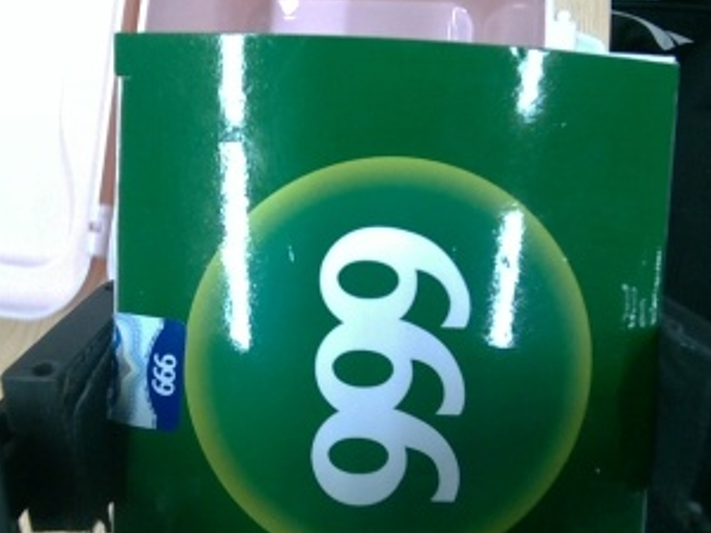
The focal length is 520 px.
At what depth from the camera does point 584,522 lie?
0.076 metres

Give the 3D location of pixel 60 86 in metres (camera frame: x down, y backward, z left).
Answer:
(-0.084, -0.228, 0.138)

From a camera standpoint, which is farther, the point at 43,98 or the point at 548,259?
the point at 43,98

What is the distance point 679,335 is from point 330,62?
60 mm

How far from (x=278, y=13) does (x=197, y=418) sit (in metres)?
0.311

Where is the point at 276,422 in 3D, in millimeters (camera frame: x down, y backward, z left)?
(22, -71, 11)

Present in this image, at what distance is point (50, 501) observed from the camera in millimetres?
64

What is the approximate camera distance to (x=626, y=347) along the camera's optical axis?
7.5cm

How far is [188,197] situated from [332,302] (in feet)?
0.081

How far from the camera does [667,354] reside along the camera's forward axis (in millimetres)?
74

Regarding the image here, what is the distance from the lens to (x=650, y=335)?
75mm

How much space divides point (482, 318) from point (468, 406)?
0.012 meters

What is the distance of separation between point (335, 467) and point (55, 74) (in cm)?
24.0

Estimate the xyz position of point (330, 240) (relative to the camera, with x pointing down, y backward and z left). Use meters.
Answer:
(-0.004, -0.070, 0.004)

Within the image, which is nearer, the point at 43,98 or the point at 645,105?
the point at 645,105

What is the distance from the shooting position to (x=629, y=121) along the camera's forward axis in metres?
0.072

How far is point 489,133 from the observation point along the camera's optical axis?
0.071 meters

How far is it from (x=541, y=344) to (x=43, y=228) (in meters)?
0.221

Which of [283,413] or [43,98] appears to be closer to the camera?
[283,413]

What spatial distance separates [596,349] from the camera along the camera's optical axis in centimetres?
7.4

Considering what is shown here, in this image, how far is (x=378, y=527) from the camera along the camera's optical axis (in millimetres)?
73
